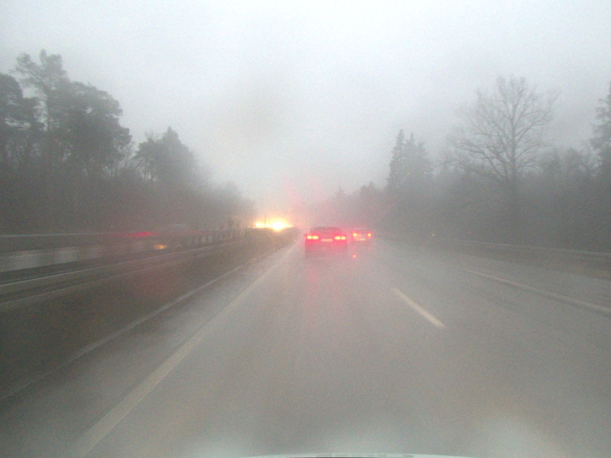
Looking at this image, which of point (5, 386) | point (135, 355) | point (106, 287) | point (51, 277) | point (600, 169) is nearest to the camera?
point (5, 386)

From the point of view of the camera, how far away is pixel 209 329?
926cm

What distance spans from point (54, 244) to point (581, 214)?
52.4 ft

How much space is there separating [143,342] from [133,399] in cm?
297

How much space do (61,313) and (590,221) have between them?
16405 millimetres

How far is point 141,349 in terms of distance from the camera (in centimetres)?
798

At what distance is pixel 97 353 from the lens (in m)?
7.23

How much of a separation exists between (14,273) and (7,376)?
2.79m

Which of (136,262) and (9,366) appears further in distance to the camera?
(136,262)

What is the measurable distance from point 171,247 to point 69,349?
10574 mm

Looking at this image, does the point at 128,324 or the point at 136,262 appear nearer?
the point at 128,324

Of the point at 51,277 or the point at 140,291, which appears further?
the point at 140,291

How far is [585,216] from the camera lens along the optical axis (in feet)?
62.1

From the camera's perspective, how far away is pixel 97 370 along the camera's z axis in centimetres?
685

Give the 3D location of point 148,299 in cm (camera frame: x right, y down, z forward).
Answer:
(-258, 111, 1029)

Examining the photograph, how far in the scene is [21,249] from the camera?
25.2 feet

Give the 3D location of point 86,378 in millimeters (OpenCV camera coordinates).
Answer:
(-2219, 1438, 6363)

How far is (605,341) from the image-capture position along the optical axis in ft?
61.0

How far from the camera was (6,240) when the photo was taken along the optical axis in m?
7.39

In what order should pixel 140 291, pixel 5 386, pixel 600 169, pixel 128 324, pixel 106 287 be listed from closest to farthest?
pixel 5 386
pixel 128 324
pixel 106 287
pixel 140 291
pixel 600 169

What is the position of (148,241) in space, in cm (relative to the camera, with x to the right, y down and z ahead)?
(-369, 27, 1469)

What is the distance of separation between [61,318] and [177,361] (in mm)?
1694

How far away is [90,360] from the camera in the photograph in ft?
23.2
